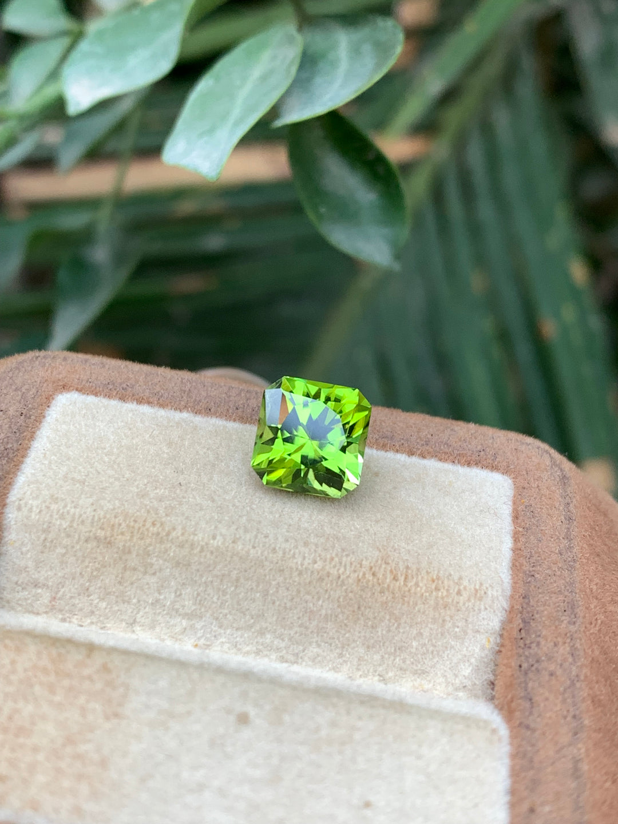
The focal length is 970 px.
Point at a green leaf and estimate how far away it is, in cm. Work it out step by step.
Position in the image: (232, 99)
Opposite edges: (178, 164), (293, 27)
Size in pixels = sqrt((293 - 178)^2 + (164 - 27)^2) = 179 px
Real size: about 3.0 cm
Depth = focal length * real size / size in pixels = 970 * 3.0 / 179 = 16.3 cm
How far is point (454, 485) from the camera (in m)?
0.17
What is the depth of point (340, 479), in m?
0.16
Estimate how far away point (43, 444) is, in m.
0.16
